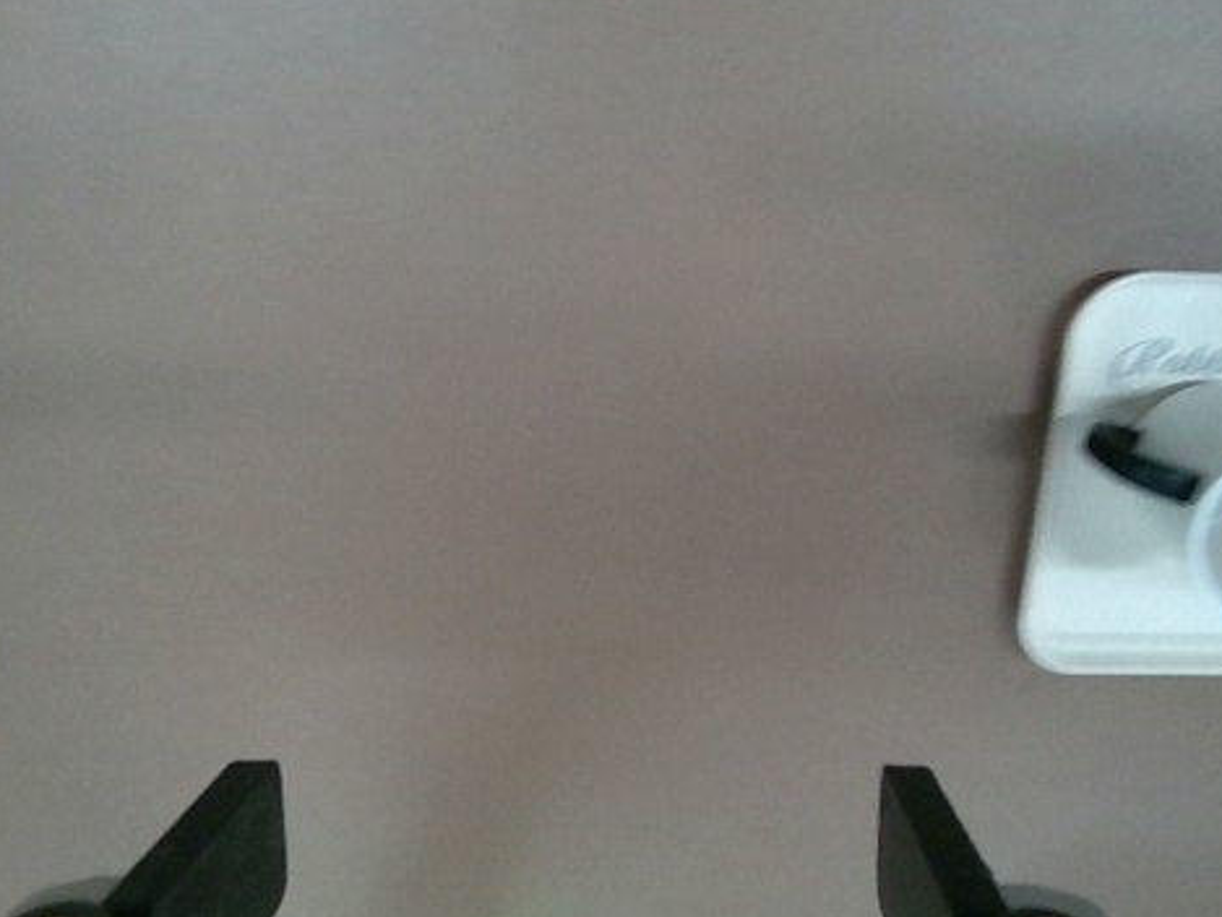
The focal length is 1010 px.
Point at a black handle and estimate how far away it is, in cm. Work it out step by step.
Pixel: (1113, 446)
Endpoints: (1093, 430), (1193, 497)
Apparent size = sqrt((1193 - 1093)^2 + (497 - 430)^2) = 120 px
True size: about 5.3 cm
Depth = focal length * true size / apparent size = 1010 * 5.3 / 120 = 44.6 cm
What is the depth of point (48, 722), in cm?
57.0
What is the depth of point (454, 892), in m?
0.614
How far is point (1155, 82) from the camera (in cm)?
45.6
